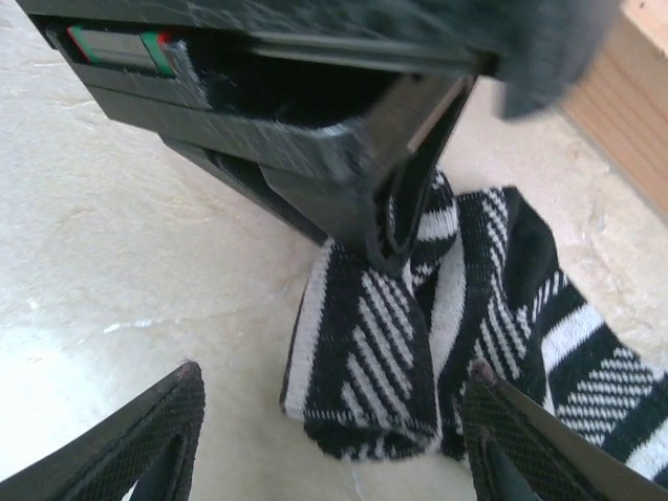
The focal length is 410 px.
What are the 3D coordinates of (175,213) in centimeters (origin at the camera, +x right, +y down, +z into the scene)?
(-5.8, -1.4, 15.0)

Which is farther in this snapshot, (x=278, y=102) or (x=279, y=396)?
(x=279, y=396)

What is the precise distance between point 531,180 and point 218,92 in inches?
6.66

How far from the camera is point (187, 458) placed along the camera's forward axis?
0.090 metres

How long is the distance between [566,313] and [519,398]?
10.1 cm

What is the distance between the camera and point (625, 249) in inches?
7.56

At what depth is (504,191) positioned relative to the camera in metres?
0.154

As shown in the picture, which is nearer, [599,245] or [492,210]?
[492,210]

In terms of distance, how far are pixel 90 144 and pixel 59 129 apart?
0.041 feet

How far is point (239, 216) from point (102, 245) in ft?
0.157

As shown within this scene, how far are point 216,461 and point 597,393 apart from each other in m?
0.139

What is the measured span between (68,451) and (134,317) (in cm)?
7.9

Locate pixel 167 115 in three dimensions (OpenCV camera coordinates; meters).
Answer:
(-0.030, -0.025, 0.075)

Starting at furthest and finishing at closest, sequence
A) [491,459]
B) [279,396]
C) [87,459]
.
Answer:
[279,396]
[491,459]
[87,459]

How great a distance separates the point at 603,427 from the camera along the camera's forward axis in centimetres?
15.1

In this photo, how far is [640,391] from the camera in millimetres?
157

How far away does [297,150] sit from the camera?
6.0 cm

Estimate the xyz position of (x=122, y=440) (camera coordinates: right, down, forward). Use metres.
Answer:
(-0.034, 0.031, 0.066)

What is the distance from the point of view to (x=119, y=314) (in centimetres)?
13.5

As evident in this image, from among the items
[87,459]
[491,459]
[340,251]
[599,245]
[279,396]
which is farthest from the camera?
[599,245]

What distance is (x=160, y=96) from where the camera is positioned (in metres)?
0.071

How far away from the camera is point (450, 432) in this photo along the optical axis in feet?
0.457
